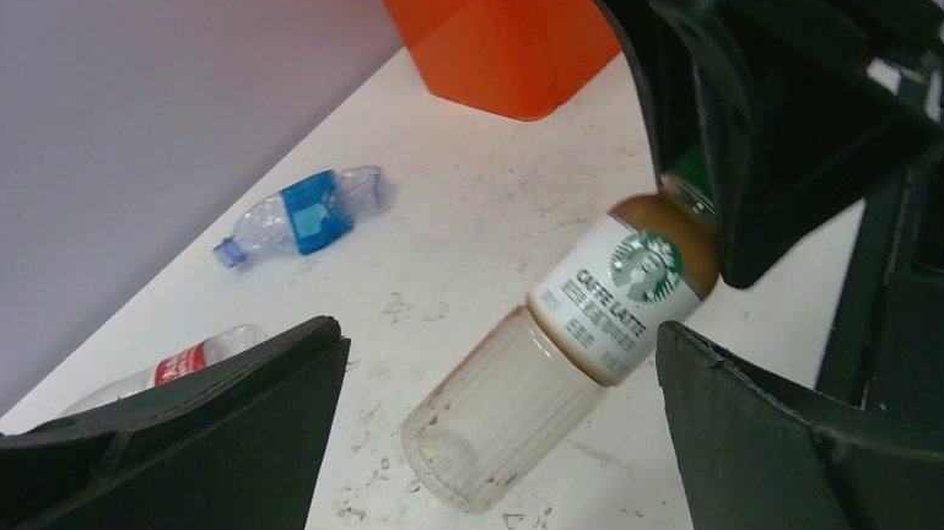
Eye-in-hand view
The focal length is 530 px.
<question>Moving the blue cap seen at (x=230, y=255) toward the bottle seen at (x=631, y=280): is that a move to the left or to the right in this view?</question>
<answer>Right</answer>
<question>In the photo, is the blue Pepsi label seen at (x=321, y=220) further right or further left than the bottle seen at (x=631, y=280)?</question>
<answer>Left</answer>
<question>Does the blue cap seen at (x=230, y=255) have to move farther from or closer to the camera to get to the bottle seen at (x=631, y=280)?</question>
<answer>Closer</answer>
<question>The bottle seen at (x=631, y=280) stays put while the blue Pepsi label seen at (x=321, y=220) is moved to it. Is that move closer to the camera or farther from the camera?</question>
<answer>Closer</answer>
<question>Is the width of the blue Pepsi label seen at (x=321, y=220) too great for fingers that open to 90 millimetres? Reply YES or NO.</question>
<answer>NO</answer>
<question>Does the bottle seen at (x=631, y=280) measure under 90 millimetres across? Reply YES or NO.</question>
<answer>YES</answer>
